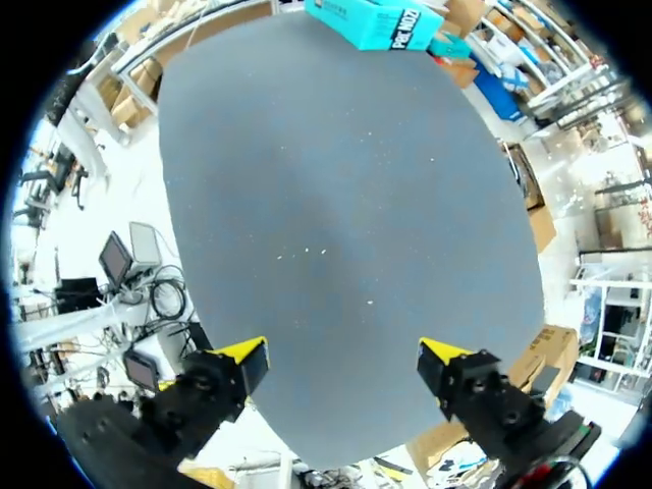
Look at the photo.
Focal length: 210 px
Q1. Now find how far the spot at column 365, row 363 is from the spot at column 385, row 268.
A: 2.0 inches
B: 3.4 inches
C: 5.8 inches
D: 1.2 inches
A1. C: 5.8 inches

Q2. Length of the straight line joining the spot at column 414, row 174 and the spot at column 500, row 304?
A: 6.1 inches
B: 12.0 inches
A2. B: 12.0 inches

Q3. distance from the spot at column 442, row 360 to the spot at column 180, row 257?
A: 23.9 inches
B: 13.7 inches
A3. B: 13.7 inches

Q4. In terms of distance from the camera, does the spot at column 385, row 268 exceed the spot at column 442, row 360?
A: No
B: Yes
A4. B: Yes

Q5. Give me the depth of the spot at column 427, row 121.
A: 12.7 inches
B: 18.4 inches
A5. A: 12.7 inches

